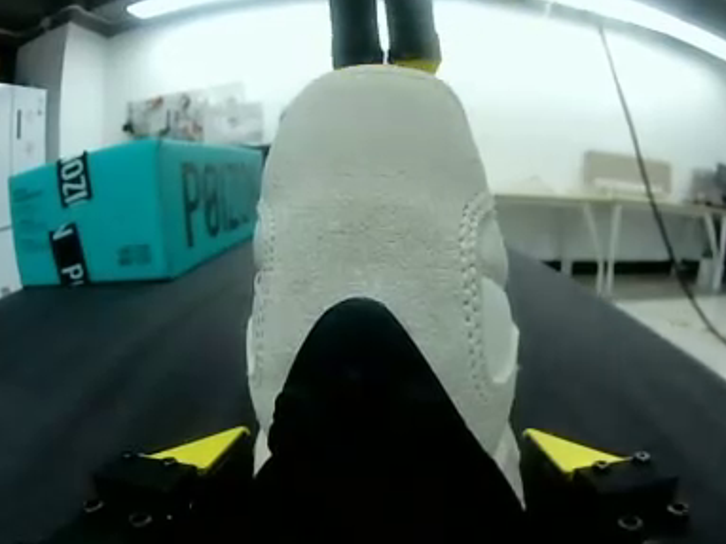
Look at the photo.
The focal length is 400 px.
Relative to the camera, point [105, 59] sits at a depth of 9 feet.
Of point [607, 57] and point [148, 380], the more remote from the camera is point [607, 57].
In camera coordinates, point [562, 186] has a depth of 10 feet.
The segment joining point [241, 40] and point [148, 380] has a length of 11 feet.
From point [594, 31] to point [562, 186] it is 5 feet.
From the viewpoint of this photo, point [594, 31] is 9 feet away.
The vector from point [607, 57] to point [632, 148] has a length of 3 feet.
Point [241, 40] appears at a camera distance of 9 feet.
